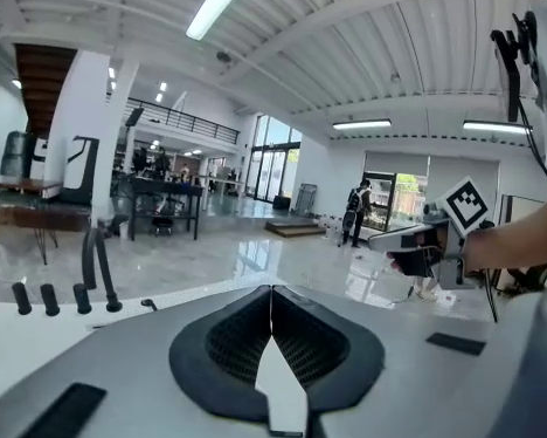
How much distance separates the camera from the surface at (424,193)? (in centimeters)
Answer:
about 371.3 centimeters
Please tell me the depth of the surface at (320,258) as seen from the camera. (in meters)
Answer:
about 3.051 meters
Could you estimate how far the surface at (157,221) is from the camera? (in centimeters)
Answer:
about 248.1 centimeters
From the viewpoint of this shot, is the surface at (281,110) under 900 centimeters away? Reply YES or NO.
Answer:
YES
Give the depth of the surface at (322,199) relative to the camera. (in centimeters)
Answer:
about 559.1 centimeters
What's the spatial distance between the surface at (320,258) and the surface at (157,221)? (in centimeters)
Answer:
about 278.3 centimeters
